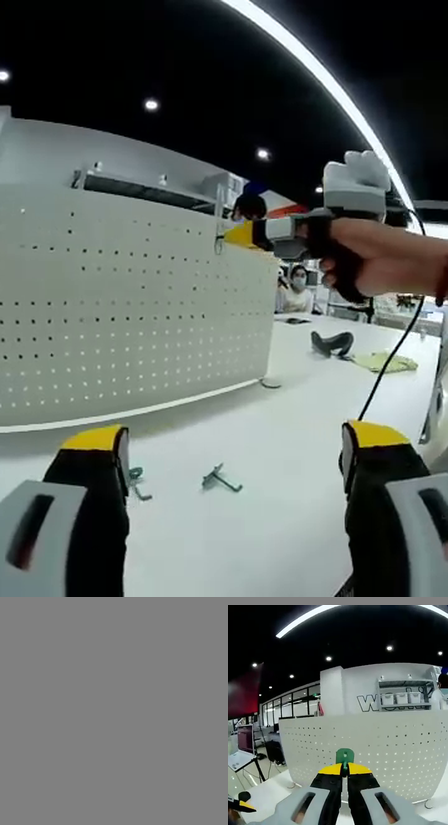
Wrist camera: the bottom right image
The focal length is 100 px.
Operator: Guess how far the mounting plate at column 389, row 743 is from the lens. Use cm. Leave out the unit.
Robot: 22.5
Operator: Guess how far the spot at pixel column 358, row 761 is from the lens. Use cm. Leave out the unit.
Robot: 26.3
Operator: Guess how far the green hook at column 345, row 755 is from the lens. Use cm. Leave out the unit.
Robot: 11.8
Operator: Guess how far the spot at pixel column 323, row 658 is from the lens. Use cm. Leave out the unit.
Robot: 268.7
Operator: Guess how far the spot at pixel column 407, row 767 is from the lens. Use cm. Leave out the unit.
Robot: 19.9
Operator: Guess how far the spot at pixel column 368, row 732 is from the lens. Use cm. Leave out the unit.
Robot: 24.9
